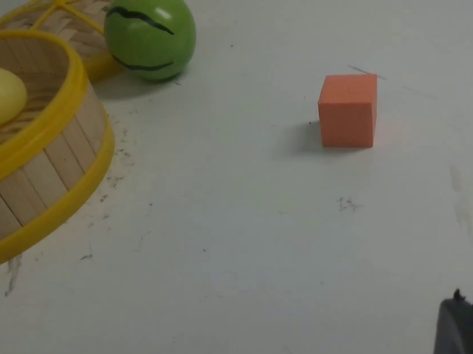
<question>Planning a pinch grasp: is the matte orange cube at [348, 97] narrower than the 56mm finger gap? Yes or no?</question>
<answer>yes</answer>
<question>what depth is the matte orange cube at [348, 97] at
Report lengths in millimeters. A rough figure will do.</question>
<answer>approx. 325mm</answer>
